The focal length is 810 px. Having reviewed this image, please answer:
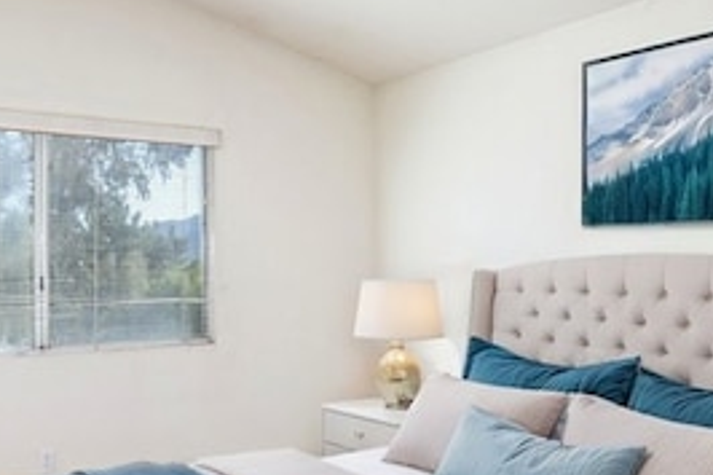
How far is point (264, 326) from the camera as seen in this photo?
4383 mm

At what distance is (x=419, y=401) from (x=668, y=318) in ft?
3.22

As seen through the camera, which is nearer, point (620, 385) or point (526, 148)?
point (620, 385)

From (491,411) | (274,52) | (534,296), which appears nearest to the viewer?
(491,411)

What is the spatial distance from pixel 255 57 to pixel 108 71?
0.83 m

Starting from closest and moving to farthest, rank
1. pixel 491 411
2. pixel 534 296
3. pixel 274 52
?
pixel 491 411, pixel 534 296, pixel 274 52

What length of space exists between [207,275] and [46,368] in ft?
3.11

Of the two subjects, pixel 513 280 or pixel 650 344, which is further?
pixel 513 280

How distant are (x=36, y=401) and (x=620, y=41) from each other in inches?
120

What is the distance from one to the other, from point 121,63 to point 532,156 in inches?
80.3

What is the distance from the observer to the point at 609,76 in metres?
3.44

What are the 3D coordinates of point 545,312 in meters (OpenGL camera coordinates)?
(0.81, -0.33, -3.57)

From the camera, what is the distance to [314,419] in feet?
14.9

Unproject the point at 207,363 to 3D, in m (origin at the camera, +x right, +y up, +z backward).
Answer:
(-0.79, -0.67, -4.21)

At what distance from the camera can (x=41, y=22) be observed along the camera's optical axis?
3.77 m

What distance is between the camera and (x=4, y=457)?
11.9 ft

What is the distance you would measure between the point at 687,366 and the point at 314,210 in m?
2.21

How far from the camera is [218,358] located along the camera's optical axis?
424 cm

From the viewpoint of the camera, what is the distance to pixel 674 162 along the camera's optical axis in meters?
3.20

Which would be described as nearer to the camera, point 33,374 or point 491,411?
point 491,411

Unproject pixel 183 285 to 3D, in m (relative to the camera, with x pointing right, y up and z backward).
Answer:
(-0.92, -0.26, -4.21)

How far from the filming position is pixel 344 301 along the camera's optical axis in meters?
4.67

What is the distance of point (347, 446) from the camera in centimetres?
402
